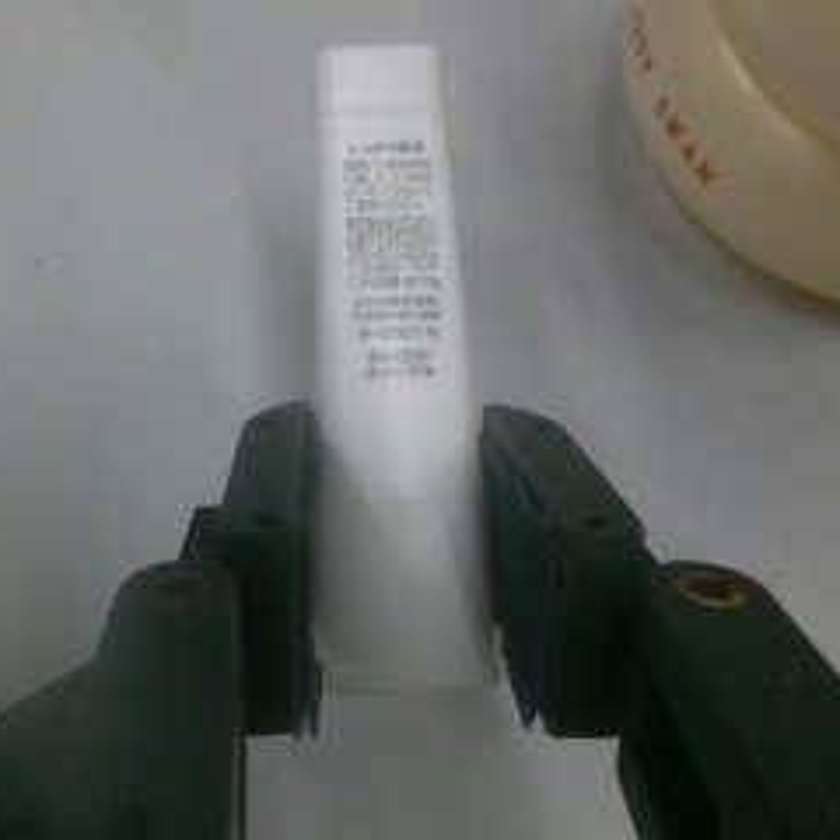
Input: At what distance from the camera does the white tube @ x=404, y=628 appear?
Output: Its depth is about 8.2 cm.
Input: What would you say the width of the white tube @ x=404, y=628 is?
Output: I'd say 1.6 cm.
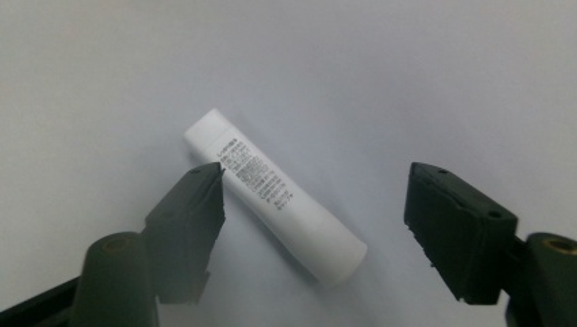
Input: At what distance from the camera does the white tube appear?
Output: Its depth is about 11.6 cm.
